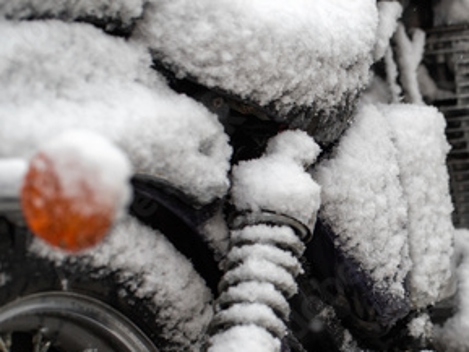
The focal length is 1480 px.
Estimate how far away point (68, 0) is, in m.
1.146
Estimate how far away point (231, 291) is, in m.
1.214
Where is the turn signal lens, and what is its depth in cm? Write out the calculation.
Location: (75, 190)
Endpoints: (49, 244), (101, 138)
Apparent size = sqrt((101 - 49)^2 + (244 - 138)^2) = 118 px
True size ≈ 7.7 cm
Distance = focal length * true size / apparent size = 1480 * 7.7 / 118 = 96.6 cm
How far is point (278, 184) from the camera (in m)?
1.265
